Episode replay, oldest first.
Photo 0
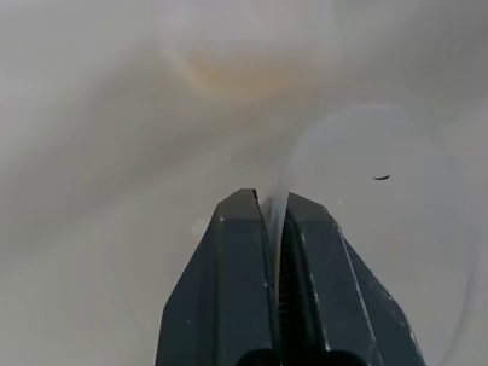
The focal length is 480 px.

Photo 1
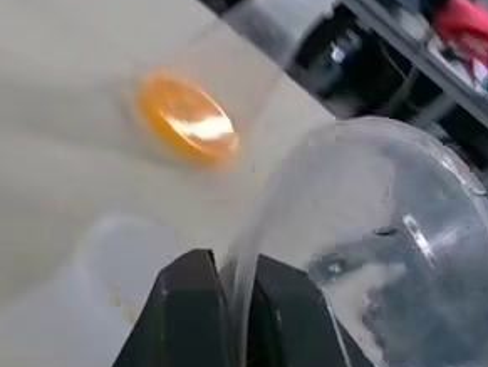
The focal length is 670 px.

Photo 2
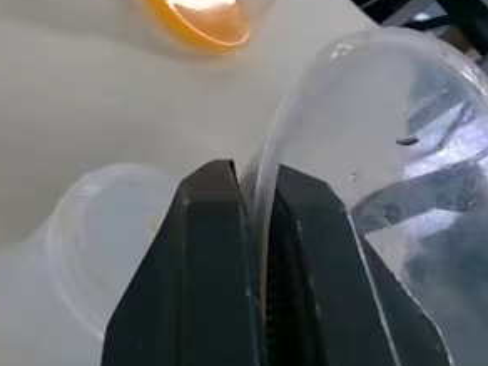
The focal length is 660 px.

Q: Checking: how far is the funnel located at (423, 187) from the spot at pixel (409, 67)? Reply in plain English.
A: About 2.7cm apart.
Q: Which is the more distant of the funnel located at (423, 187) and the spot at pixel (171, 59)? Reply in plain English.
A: The spot at pixel (171, 59), I'd say.
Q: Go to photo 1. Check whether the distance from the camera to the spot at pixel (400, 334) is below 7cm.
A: No.
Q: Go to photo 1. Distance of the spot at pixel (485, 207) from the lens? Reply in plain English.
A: Roughly 15.9cm from the viewpoint.
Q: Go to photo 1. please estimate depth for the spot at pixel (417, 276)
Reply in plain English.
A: 15.6cm, roughly.
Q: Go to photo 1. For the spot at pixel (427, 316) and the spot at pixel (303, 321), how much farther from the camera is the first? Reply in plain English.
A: Looks like 7.9cm.
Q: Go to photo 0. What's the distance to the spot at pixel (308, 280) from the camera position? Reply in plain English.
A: About 6.8cm from the camera.
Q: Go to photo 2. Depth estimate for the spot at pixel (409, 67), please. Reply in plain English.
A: That's 13.8cm.
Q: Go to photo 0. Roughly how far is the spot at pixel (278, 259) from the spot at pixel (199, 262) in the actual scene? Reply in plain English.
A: Just about 1.5cm.
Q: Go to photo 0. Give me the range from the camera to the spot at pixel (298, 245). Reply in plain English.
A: About 7.4cm.
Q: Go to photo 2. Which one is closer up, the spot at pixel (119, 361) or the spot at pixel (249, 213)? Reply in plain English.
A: The spot at pixel (119, 361) is nearer.
